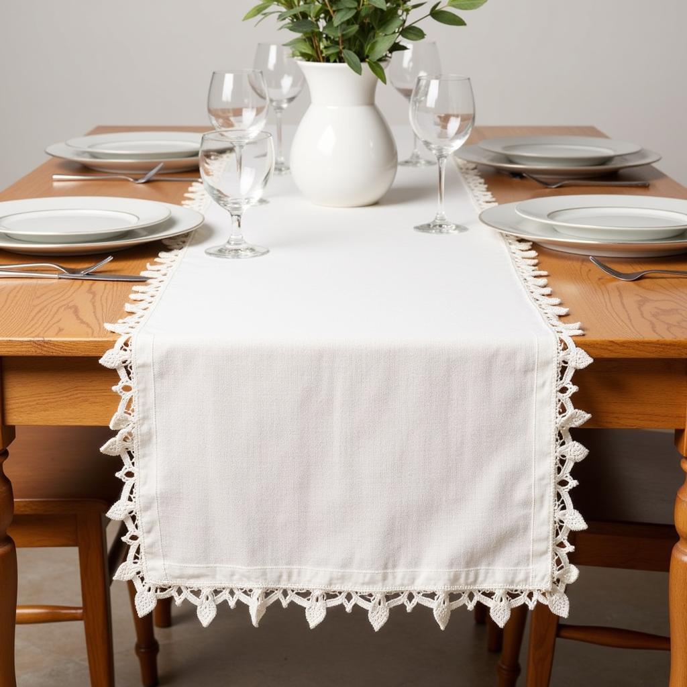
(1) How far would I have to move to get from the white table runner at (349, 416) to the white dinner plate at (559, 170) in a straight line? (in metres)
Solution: 0.72
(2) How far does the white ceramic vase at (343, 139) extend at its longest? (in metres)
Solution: 0.18
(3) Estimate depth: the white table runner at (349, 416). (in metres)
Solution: 1.47
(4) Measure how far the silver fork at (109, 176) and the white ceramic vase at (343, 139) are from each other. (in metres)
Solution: 0.40
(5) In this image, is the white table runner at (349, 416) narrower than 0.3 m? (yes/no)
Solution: No.
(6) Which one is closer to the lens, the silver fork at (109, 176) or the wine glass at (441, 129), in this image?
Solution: wine glass
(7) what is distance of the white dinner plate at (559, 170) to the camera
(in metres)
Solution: 2.05
